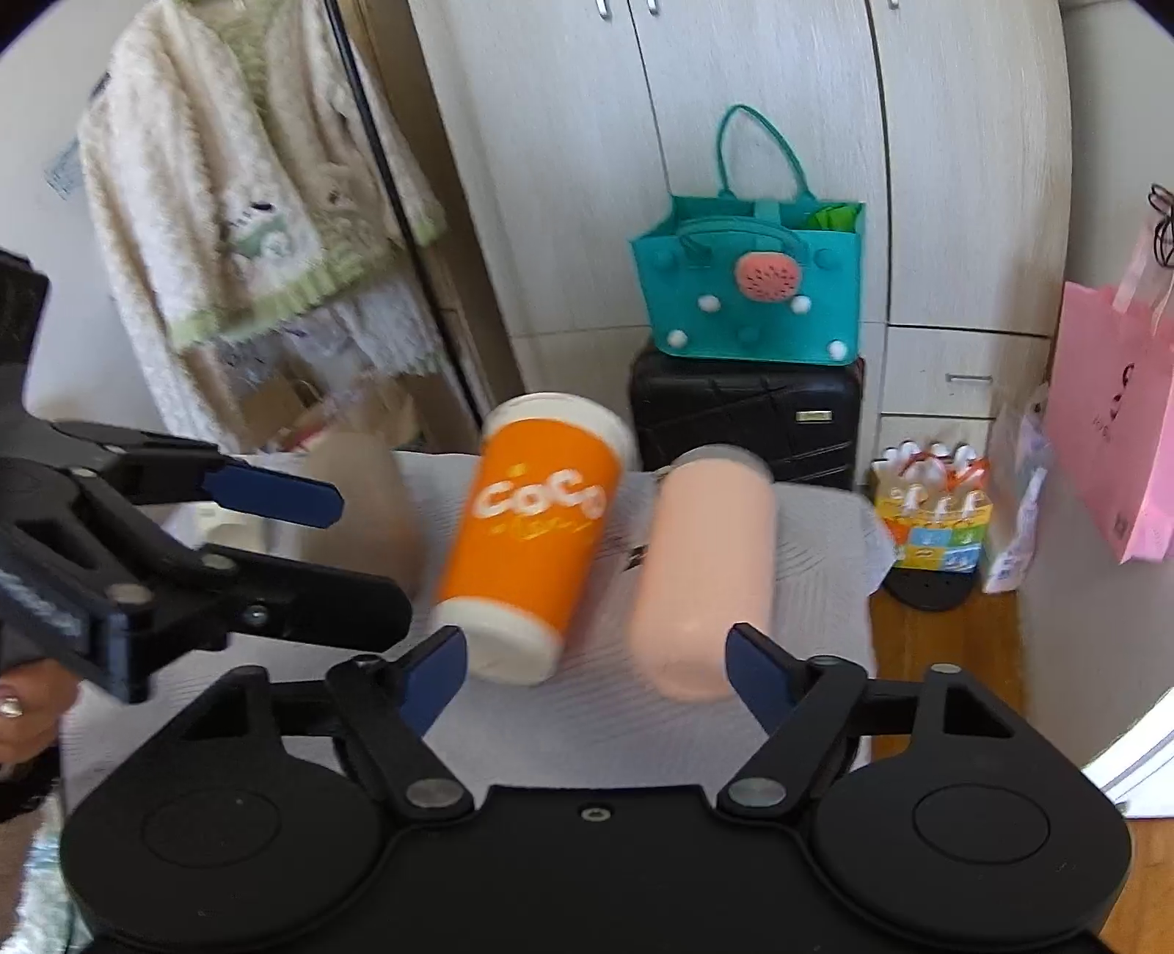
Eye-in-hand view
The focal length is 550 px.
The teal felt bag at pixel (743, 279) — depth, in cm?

Maybe 60.4 centimeters.

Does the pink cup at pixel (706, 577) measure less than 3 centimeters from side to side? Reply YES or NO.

NO

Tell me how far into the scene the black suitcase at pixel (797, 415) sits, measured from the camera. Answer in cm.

Around 72.8 centimeters.

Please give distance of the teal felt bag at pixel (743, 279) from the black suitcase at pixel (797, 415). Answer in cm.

21.8 centimeters

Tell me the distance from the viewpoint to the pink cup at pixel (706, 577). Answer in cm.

The depth is 21.2 centimeters.

